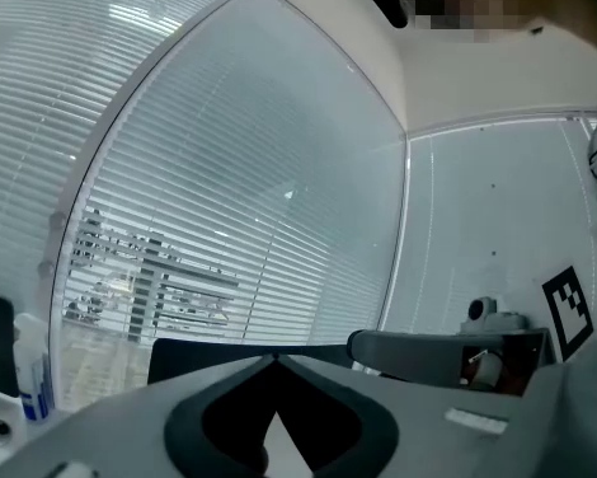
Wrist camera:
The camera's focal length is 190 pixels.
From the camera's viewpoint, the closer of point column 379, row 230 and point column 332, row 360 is point column 332, row 360.
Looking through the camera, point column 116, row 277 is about 27 cm away.
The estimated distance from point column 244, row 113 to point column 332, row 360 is 84 cm.
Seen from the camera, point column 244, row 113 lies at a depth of 45 cm.
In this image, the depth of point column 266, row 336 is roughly 48 cm.
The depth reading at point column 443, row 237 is 85 cm.
